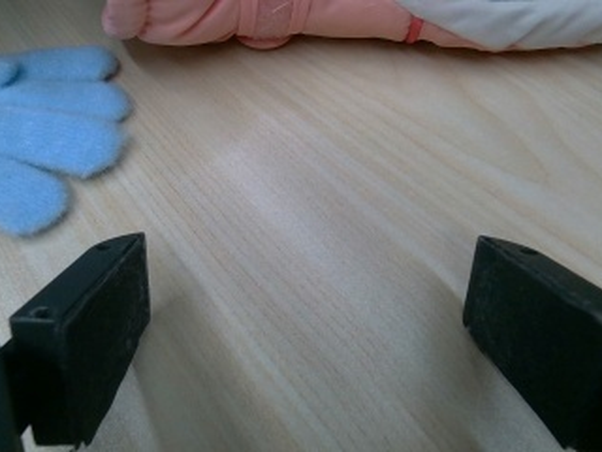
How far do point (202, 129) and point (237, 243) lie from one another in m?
0.044

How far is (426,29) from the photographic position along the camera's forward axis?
0.478 ft

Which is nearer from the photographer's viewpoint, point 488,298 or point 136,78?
point 488,298

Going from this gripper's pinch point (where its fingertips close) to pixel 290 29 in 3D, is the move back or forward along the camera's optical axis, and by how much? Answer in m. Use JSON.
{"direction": "forward", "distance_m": 0.030}

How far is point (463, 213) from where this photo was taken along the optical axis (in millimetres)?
122

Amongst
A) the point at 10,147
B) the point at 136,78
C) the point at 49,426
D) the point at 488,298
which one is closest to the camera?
the point at 49,426

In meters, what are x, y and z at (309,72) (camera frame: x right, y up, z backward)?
(0.003, 0.055, -0.147)

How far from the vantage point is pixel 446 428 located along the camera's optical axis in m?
0.093

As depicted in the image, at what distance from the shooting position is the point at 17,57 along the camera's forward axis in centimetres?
13.5

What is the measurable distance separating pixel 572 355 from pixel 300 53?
0.127 metres

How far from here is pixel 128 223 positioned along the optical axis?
11.2 cm

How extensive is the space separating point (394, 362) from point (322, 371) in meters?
0.017

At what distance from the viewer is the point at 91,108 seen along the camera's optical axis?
12.6 centimetres

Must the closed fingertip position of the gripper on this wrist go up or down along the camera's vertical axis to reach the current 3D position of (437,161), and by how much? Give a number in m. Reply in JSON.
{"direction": "up", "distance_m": 0.027}

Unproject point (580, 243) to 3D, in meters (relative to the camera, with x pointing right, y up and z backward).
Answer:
(0.077, -0.005, -0.119)

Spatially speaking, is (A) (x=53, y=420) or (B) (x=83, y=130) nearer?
(A) (x=53, y=420)

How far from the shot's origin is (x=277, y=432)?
0.090 metres

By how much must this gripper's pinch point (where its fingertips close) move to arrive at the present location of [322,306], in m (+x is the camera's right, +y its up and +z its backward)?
(0.006, -0.014, 0.008)

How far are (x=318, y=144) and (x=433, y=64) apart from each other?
58 millimetres

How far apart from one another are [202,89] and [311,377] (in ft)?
0.329

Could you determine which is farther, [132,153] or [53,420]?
[132,153]

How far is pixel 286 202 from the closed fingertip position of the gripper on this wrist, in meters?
0.015

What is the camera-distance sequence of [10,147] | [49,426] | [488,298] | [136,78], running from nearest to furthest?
[49,426] < [488,298] < [10,147] < [136,78]

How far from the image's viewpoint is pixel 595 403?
6.2 cm

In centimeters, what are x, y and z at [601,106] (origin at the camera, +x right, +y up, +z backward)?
(10.1, 4.1, -14.7)

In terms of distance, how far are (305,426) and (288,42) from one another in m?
0.130

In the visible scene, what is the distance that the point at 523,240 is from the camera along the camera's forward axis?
0.389ft
